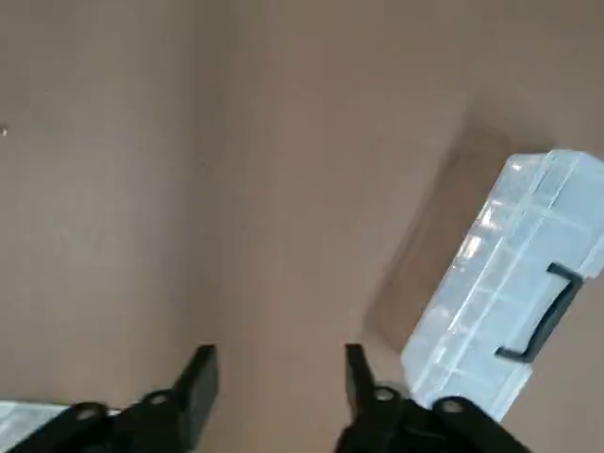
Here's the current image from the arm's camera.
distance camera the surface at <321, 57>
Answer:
18.9 inches, roughly.
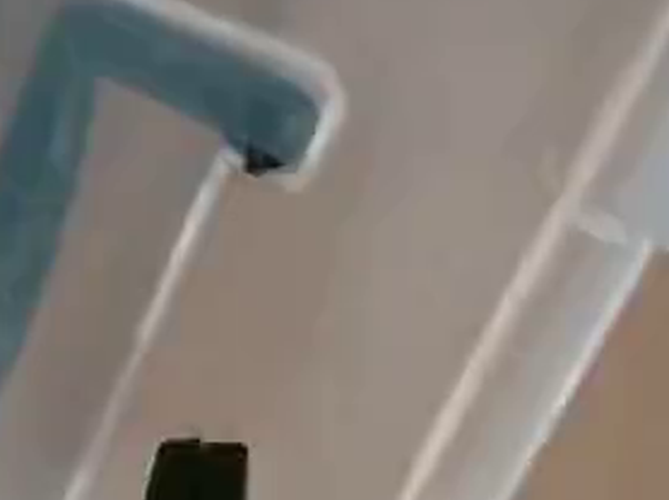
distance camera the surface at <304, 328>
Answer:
10.1 inches, roughly.
